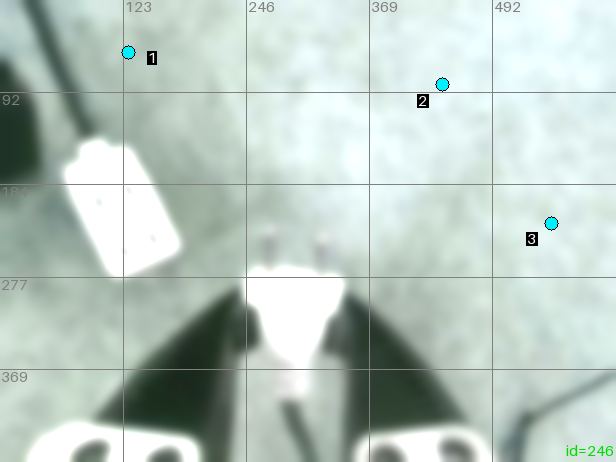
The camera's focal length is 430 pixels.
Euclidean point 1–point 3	24.4 cm
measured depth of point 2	23.7 cm
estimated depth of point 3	26.0 cm
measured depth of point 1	18.9 cm
